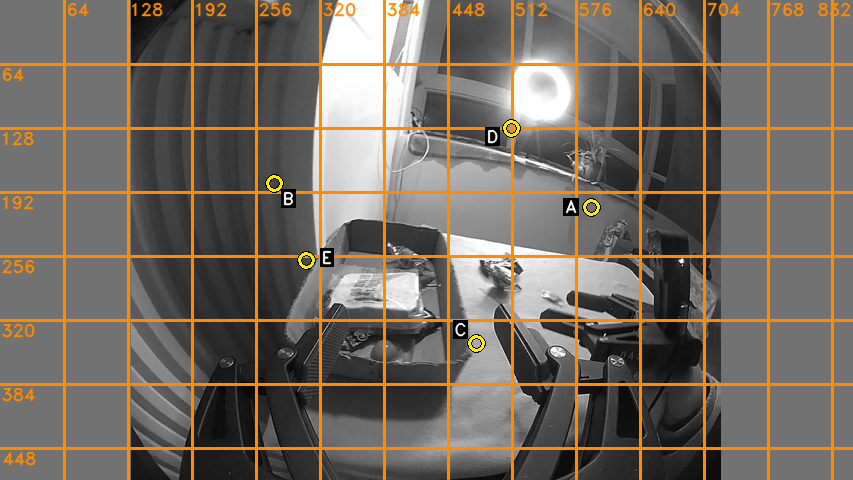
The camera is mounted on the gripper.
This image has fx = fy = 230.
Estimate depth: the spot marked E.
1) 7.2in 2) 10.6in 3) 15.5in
2
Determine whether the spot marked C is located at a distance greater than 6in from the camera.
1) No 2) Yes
2
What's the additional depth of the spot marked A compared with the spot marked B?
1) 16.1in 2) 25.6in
2
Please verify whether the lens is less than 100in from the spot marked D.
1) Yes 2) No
1
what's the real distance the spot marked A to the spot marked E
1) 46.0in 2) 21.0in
1
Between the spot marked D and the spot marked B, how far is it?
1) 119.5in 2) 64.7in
2
